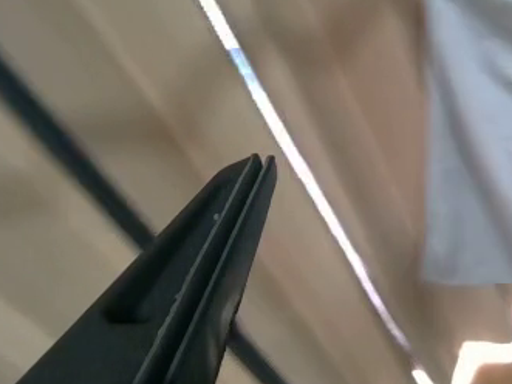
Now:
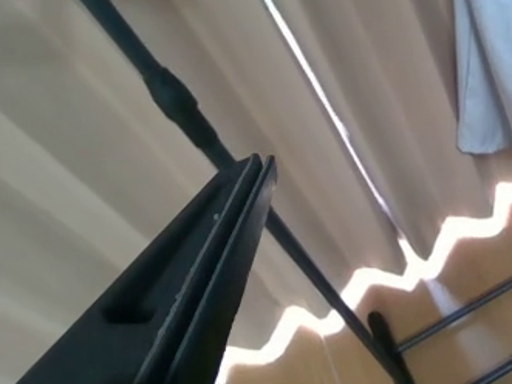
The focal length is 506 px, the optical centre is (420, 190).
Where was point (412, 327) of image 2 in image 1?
out of view
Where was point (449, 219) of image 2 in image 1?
[467, 344]
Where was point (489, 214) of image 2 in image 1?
[510, 338]
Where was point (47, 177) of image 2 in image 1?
[24, 338]
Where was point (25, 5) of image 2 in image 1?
[17, 159]
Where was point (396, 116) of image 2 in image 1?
[415, 245]
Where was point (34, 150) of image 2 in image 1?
[12, 312]
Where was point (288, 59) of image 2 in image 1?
[303, 198]
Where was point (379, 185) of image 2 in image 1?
[396, 317]
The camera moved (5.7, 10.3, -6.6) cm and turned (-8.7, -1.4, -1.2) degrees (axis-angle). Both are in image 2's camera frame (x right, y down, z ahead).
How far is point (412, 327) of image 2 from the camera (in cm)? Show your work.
Same point in image 1: out of view, so can't triangulate
Estimated depth ≈ 112.3 cm
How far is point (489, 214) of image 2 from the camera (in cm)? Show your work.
Same point in image 1: (510, 338)
Lens distortion: small
With the camera's turn undone = (510, 338) rotated by (8.7, 1.4, 1.2) degrees = (517, 260)
Shift in y = 260 - 214 = 46 px
Pixels from centre = 260 - 190 = 70 px
Depth = (focal length × move down - pixels from centre × move ahead) / shift = (506 × 10.3 - 70 × (-6.6)) / 46 = (5211.8 - (-462)) / 46 = 5673.8 / 46 = 123.3 cm
